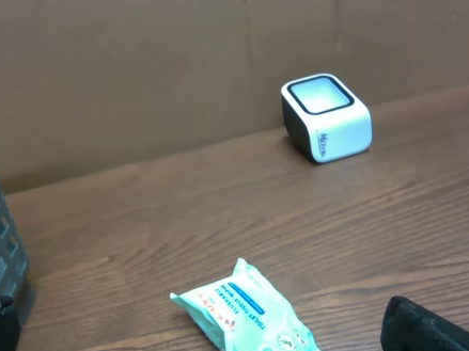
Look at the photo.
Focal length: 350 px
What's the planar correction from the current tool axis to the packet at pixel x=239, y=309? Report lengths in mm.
Shift 34 mm right and 121 mm down.

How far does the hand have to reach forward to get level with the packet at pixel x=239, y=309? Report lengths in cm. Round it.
That'd be 12 cm.

